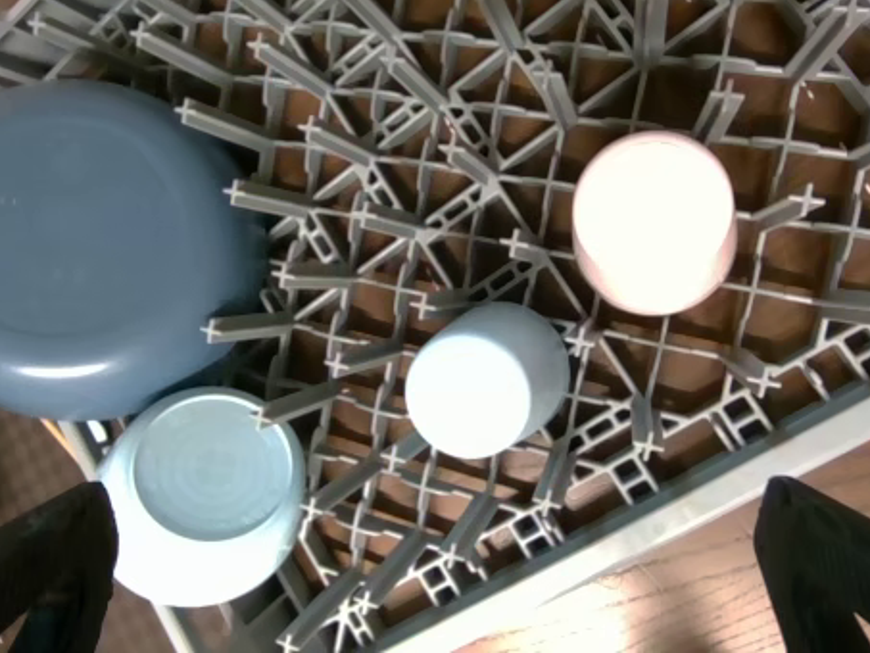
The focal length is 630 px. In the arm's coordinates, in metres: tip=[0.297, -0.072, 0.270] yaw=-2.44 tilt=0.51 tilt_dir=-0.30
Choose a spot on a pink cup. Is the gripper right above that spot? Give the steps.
Pink cup: at (652, 194)
Spot straight below the gripper: (577, 365)
Offset right in the image ≈ 0.035 m
Offset up in the image ≈ 0.075 m
Image right, in the arm's axes = (cos(yaw), sin(yaw)) = (cos(-2.44), sin(-2.44)) = (-0.764, -0.645)
Image up, in the arm's axes = (-sin(yaw), cos(yaw)) = (0.645, -0.764)
Move = offset right × image right + offset up × image up = 0.035 × (-0.764, -0.645) + 0.075 × (0.645, -0.764) = (0.022, -0.080) m
Goal = tip + move = (0.297, -0.072) + (0.022, -0.080) = (0.319, -0.152) m
Length of the move = √(0.022² + (-0.080)²) = 0.083 m
Lined up (within 0.02 m)? 0.083 ≥ 0.02, so no
